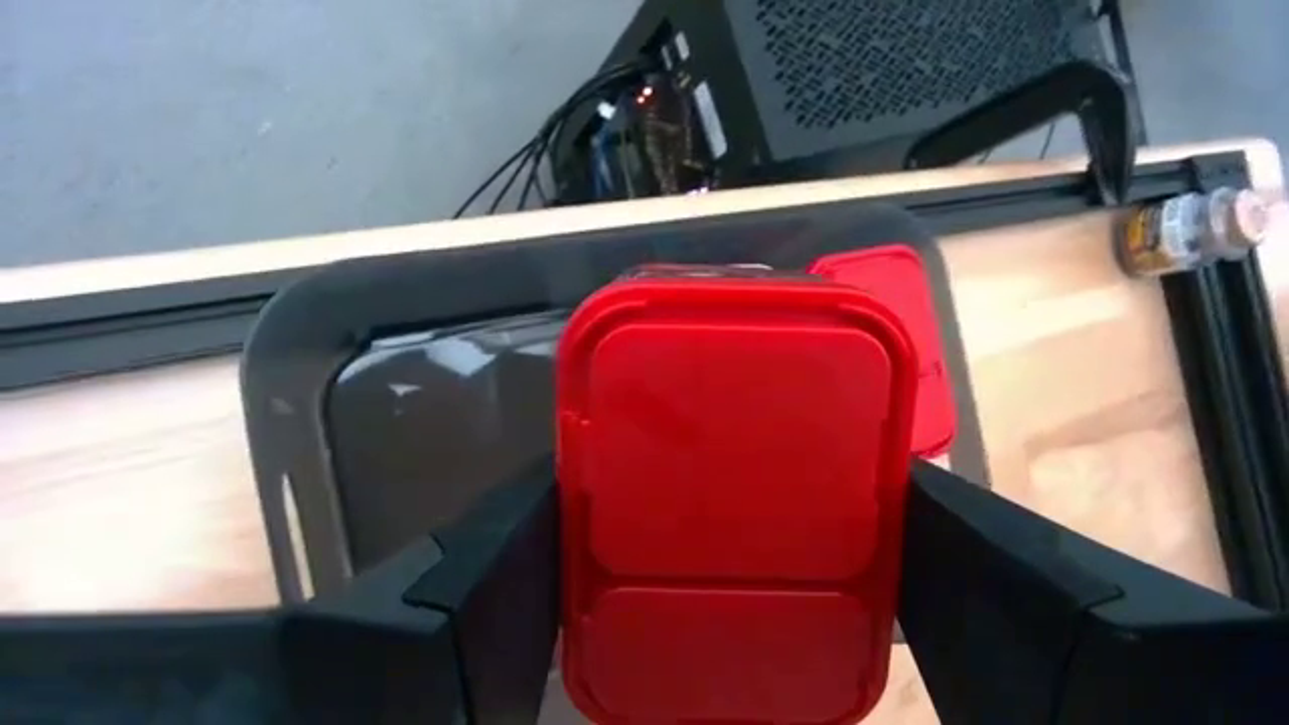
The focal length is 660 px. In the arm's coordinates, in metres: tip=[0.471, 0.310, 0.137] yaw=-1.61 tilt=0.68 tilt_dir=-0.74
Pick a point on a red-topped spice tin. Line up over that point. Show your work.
Red-topped spice tin: at (728, 484)
Going straight down, the gripper lands at: (710, 482)
Offset right in the picture ≈ -0.012 m (measured in the arm's xy plane; from this camera angle, the point appears right of the landing spot)
Offset up in the picture ≈ 0.001 m
Picture right, in the arm's axes = (cos(yaw), sin(yaw)) = (cos(-1.61), sin(-1.61)) = (-0.039, -0.999)
Picture up, in the arm's axes = (-sin(yaw), cos(yaw)) = (0.999, -0.039)
Move = offset right × picture right + offset up × picture up = -0.012 × (-0.039, -0.999) + 0.001 × (0.999, -0.039) = (0.001, 0.012) m
New position = tip + move = (0.471, 0.310) + (0.001, 0.012) = (0.472, 0.322) m
Length of the move = √(0.001² + 0.012²) = 0.012 m
Already lined up (within 0.02 m)? 0.012 < 0.02, so yes
